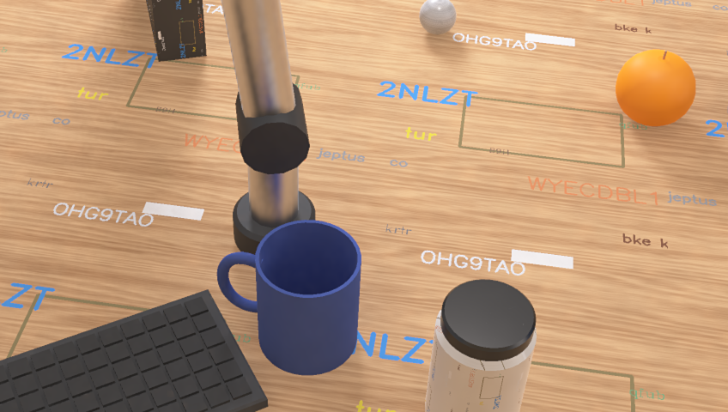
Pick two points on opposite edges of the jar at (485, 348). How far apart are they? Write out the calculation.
Physical size: about 7.3 cm
Edges: (432, 342), (532, 355)
Size in pixels = sqrt((532 - 432)^2 + (355 - 342)^2) = 101 px
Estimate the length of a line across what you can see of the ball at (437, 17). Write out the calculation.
Physical size: about 4.1 cm
Edges: (419, 17), (455, 17)
Size in pixels = 455 - 419 = 36 px
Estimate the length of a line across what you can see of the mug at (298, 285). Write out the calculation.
Physical size: about 12.7 cm
Edges: (269, 232), (342, 363)
Size in pixels = sqrt((342 - 269)^2 + (363 - 232)^2) = 150 px
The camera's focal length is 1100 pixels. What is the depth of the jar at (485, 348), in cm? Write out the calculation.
Depth = focal length * physical size / size in pixels = 1100 * 7.3 / 101 = 79.5 cm
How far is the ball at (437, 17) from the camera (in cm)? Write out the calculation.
Depth = focal length * physical size / size in pixels = 1100 * 4.1 / 36 = 125.3 cm
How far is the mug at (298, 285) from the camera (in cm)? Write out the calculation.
Depth = focal length * physical size / size in pixels = 1100 * 12.7 / 150 = 93.1 cm
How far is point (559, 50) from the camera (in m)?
1.259
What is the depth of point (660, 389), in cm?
92.1
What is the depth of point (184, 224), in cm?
103.6
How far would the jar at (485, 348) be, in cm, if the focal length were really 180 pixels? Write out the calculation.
Depth = focal length * physical size / size in pixels = 180 * 7.3 / 101 = 13.0 cm
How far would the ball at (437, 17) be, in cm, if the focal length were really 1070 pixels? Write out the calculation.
Depth = focal length * physical size / size in pixels = 1070 * 4.1 / 36 = 121.9 cm
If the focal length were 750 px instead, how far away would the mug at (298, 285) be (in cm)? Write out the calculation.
Depth = focal length * physical size / size in pixels = 750 * 12.7 / 150 = 63.5 cm
